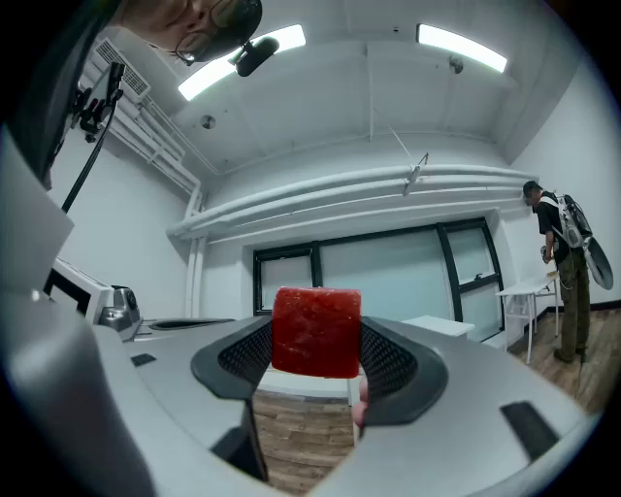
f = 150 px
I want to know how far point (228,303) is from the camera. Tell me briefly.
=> Point (228,303) sits about 1.68 meters away.
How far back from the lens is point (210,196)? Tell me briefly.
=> Depth: 2.19 meters.
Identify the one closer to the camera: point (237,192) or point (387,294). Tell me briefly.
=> Point (387,294) is in front.
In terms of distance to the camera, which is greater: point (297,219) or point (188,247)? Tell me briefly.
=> My answer is point (188,247).
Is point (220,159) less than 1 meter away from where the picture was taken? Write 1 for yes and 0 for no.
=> 0
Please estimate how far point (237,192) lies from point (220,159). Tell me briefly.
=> 0.77 meters
